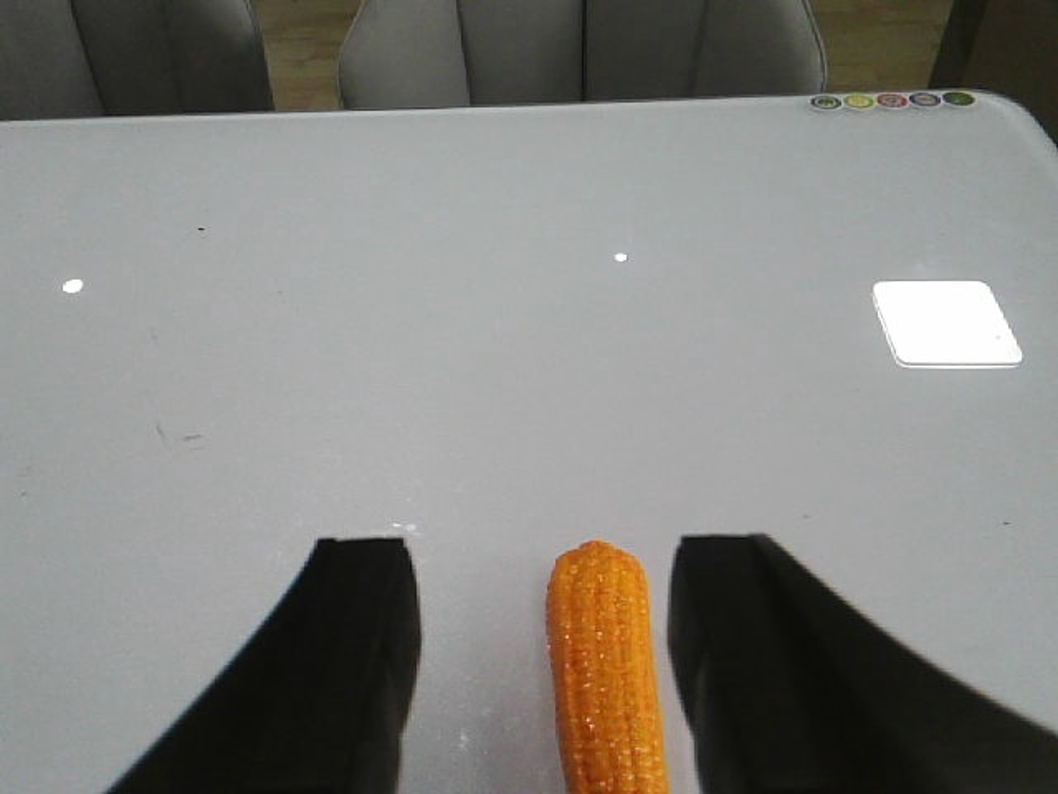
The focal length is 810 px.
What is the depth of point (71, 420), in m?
0.500
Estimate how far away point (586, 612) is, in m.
0.344
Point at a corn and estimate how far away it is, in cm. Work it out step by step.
Location: (607, 710)
Edges: (553, 675), (654, 664)
Size in the image = √((654 − 553)² + (675 − 664)²) = 102 px
Real size ≈ 4.1 cm
Depth = focal length × real size ÷ size in the image = 810 × 4.1 ÷ 102 = 32.6 cm
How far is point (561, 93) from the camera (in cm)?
91.5
